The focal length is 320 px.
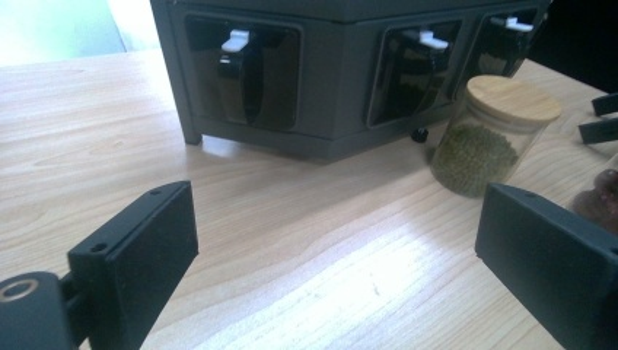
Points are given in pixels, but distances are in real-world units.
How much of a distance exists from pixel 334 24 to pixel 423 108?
4.25 inches

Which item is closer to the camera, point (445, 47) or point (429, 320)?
point (429, 320)

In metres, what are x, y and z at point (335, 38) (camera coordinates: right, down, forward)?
(0.017, -0.088, 0.203)

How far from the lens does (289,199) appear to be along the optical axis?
258 mm

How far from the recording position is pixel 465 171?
0.871 ft

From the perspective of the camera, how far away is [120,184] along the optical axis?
9.95 inches

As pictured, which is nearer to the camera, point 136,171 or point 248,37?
point 248,37

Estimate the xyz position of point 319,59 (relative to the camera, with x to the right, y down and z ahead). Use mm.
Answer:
(7, -79, 214)

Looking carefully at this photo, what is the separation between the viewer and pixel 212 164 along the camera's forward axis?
0.279 metres

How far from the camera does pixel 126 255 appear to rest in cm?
6.1

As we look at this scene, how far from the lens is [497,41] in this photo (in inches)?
10.94

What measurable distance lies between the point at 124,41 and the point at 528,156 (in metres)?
2.120

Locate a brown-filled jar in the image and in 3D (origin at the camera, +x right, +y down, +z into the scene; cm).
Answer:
(601, 199), at (23.0, 1.9, 24.7)

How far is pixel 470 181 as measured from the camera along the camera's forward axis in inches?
10.53

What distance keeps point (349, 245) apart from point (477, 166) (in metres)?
0.126

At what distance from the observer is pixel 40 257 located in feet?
0.664

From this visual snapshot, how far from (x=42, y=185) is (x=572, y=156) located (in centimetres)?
50.2
